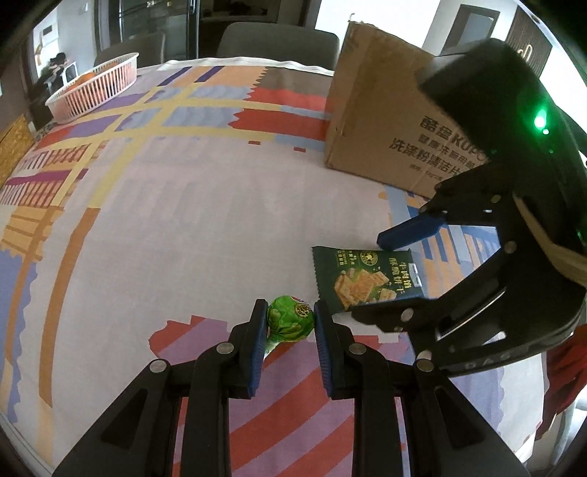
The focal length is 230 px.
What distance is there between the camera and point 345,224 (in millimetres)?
187

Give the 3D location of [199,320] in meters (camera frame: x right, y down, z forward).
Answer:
(-0.059, 0.045, 0.132)

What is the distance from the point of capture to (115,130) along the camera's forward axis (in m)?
0.217

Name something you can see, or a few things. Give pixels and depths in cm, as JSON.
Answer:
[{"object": "cracker packet", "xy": [364, 280], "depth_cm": 16.2}, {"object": "green lollipop", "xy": [289, 318], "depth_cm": 10.4}]

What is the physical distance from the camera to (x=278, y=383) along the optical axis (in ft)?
0.396

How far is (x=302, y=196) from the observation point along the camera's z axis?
195 mm

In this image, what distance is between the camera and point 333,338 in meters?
0.085

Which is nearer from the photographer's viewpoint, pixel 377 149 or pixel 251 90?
pixel 377 149

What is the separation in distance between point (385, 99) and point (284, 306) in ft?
0.554

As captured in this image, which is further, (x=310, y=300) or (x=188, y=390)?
(x=310, y=300)

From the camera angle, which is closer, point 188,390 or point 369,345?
point 188,390

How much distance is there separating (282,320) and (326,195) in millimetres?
131

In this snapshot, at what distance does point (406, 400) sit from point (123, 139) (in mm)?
359

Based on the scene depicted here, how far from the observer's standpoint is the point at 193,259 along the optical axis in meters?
0.151

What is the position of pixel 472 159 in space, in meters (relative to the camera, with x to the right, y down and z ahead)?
(0.184, -0.091, 0.158)

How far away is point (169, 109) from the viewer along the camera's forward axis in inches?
9.87

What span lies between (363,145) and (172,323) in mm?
211

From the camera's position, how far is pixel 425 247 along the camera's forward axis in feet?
0.628
